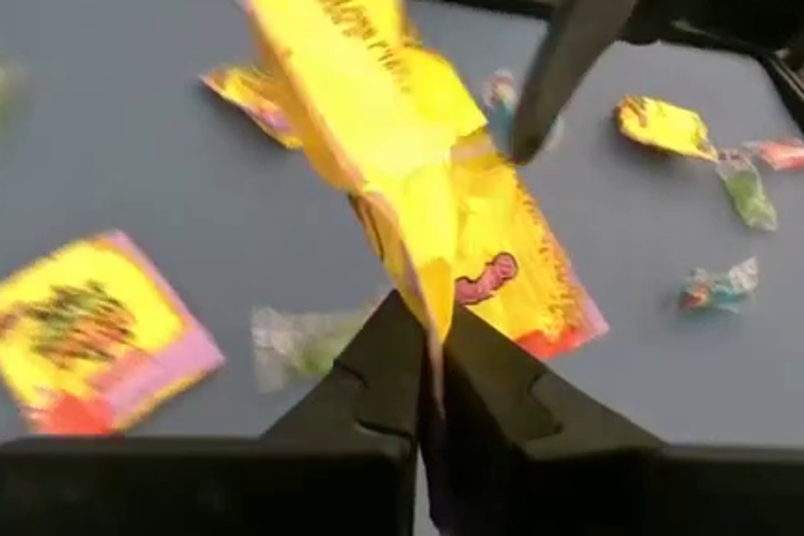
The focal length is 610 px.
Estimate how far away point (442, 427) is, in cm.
8.4
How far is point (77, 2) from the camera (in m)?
0.390
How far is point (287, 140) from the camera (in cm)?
35.5
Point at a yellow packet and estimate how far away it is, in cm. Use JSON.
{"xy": [667, 127], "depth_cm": 44.9}
